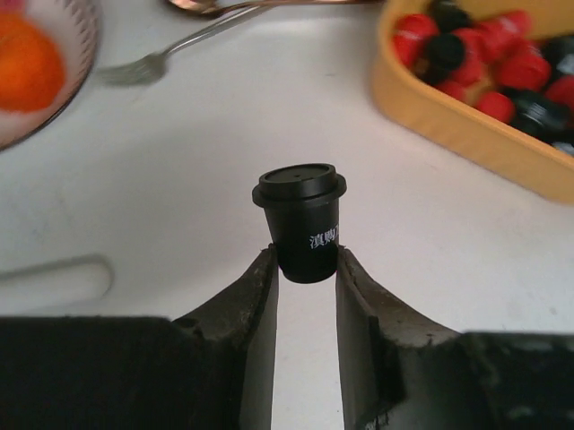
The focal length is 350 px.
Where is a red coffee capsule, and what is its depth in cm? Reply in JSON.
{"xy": [493, 103], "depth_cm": 27.1}
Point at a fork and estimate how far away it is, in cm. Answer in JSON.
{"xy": [146, 71], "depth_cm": 29.7}
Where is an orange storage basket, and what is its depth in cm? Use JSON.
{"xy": [447, 121], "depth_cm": 26.0}
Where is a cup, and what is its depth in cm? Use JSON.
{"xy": [298, 196], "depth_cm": 12.3}
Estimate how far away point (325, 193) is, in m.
0.12
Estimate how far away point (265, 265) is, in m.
0.12
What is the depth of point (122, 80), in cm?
29.1
